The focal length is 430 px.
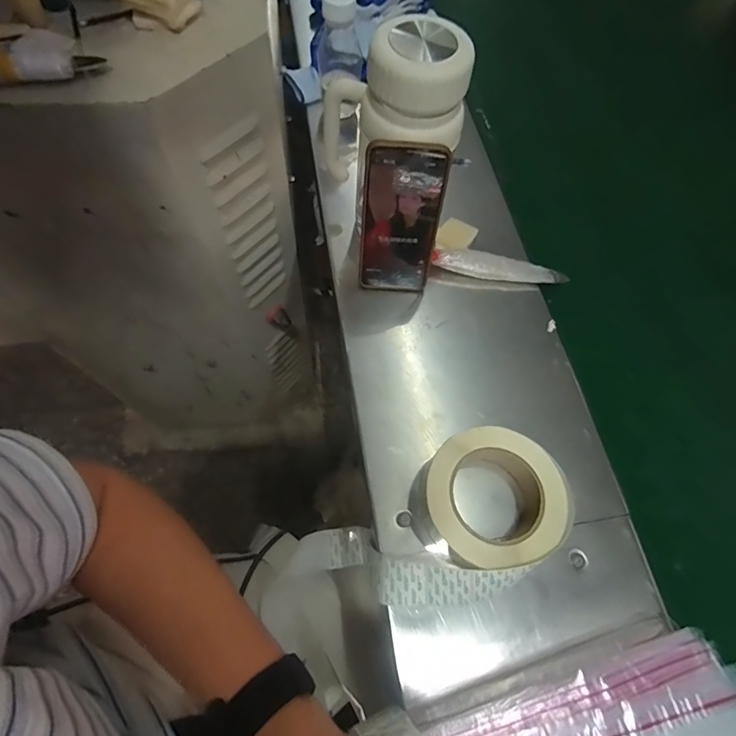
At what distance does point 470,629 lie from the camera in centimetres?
36.7

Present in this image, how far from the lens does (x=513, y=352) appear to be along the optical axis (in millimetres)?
473

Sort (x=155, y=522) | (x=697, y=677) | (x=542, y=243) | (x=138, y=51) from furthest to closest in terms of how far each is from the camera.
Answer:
(x=542, y=243), (x=138, y=51), (x=697, y=677), (x=155, y=522)

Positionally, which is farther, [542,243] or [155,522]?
[542,243]

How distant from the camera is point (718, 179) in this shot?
0.744 meters

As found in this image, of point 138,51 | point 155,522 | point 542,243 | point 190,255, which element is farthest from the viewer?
point 542,243

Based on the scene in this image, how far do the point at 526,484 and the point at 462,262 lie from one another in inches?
9.89

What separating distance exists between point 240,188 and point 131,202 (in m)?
0.116

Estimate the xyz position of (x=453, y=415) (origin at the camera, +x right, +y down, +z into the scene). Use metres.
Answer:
(0.088, 0.049, 0.441)

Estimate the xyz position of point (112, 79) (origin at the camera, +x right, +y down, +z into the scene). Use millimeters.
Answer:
(-214, -241, 359)

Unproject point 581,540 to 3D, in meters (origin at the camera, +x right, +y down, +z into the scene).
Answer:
(0.199, 0.161, 0.400)

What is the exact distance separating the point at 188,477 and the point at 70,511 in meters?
0.863

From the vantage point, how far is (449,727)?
308 mm

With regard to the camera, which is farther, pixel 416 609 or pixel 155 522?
pixel 416 609

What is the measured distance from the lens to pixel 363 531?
0.466m

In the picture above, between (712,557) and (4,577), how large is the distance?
56.6 centimetres

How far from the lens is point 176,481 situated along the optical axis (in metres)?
1.046

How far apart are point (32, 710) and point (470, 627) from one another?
30.8cm

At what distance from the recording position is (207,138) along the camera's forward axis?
0.418 meters

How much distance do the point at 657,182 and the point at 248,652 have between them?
941 millimetres

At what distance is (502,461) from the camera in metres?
0.416

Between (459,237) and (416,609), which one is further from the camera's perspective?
(459,237)

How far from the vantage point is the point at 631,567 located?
15.08 inches
